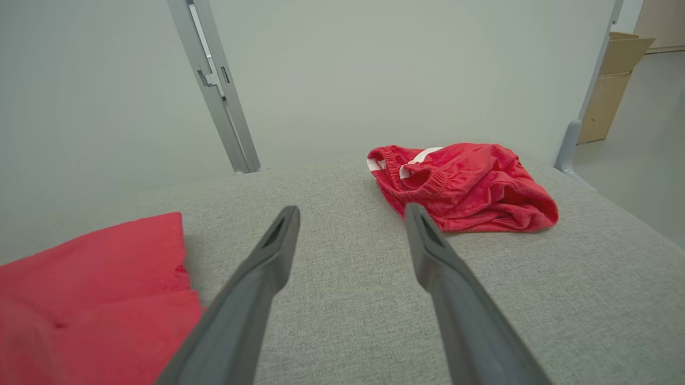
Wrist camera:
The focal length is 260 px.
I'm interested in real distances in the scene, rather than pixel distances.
Going straight from the spot at 522,286 to the spot at 309,206 covers 222 millimetres.
From the viewpoint of this photo, the spot at 309,206 is 322 millimetres away.
The real-world distance between the spot at 516,248 and the spot at 88,114 is approximately 892 millimetres.
From the camera's viewpoint, the closer of the spot at 88,114 and the spot at 73,323 is the spot at 73,323.
The spot at 73,323 and the spot at 196,117 are 573 millimetres apart.
The range from the camera to the spot at 465,240 is 249 millimetres.
Seen from the camera, of the spot at 522,286 and the spot at 516,248 the further one is the spot at 516,248.
The spot at 196,117 is at a depth of 653 millimetres.
